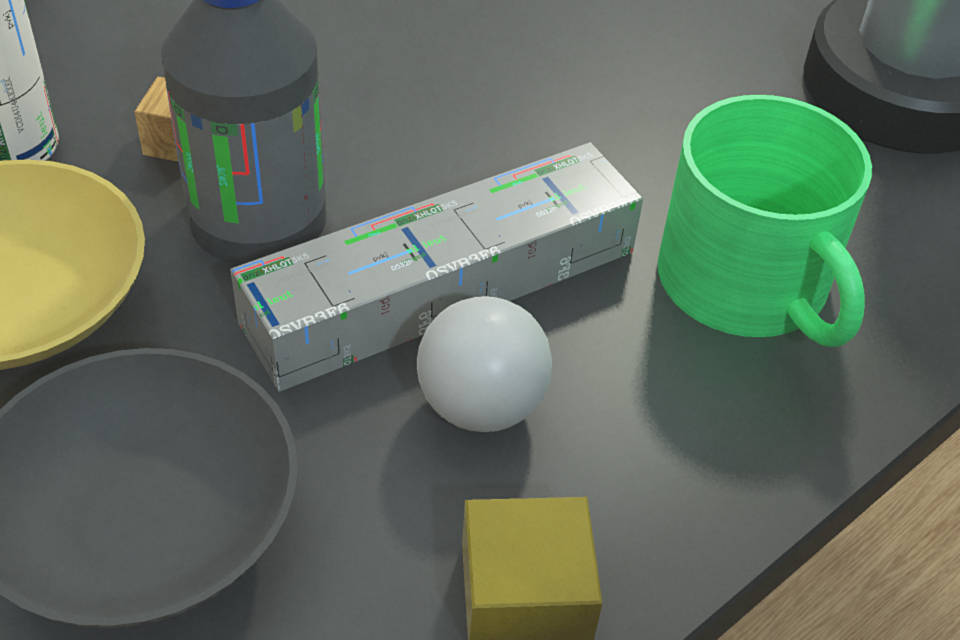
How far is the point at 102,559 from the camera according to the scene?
49.6 centimetres

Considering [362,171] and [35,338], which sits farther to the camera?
[362,171]

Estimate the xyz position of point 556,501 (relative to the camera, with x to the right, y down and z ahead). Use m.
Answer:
(0.029, 0.069, 0.488)

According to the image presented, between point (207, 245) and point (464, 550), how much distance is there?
20.8 cm

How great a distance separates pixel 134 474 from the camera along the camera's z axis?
522 millimetres

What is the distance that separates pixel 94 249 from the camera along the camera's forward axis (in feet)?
1.96

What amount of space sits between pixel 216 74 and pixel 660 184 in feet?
0.80

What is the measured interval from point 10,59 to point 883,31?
0.44 metres

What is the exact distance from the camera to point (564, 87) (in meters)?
0.71

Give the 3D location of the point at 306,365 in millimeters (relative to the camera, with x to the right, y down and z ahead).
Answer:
(-75, 20, 555)

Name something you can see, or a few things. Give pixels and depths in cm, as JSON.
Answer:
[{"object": "bowl", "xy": [138, 486], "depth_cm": 51.8}, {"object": "block", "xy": [530, 569], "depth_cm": 46.8}]

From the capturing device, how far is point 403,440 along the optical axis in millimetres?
545

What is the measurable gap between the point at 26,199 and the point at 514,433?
0.850ft

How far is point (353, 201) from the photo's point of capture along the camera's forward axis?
64.1 cm

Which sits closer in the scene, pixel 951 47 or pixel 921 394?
pixel 921 394

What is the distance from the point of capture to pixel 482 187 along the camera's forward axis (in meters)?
0.60

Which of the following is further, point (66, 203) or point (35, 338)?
point (66, 203)

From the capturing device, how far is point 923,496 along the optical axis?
1.58 meters
